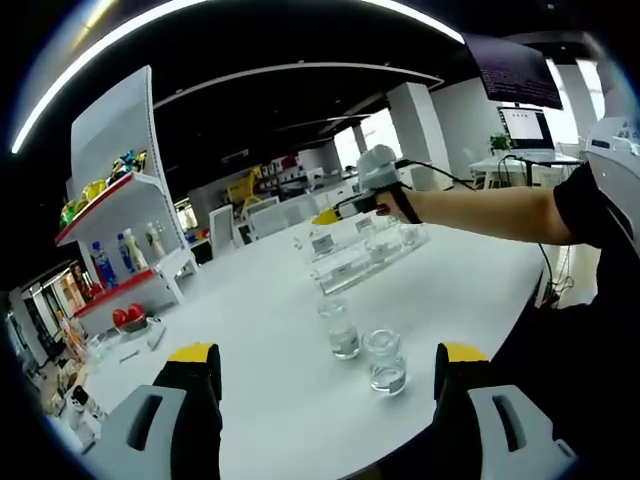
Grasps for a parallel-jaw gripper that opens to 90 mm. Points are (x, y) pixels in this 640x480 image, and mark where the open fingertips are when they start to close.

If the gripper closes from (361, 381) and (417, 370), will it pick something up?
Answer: No

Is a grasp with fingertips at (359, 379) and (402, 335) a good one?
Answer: Yes

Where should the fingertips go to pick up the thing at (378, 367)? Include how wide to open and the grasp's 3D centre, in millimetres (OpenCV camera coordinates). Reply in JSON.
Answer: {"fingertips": [[360, 365], [412, 353]], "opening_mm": 56, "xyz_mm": [62, 120, 189]}

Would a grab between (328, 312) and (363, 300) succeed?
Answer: No

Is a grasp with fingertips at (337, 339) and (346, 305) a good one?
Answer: Yes

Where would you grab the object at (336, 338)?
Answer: [[317, 330], [357, 317]]

